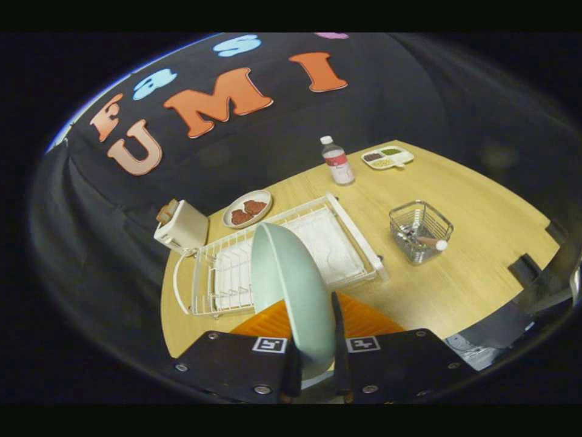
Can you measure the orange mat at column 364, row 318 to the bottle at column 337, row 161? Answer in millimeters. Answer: 470 mm
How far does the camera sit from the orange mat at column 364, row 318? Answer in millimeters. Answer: 90 mm
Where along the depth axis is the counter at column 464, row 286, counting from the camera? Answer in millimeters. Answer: 226 mm
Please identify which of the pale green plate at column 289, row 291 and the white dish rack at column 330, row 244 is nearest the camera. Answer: the pale green plate
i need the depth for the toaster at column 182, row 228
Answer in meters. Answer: 0.567 m
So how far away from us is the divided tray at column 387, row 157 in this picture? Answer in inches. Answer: 21.5 in
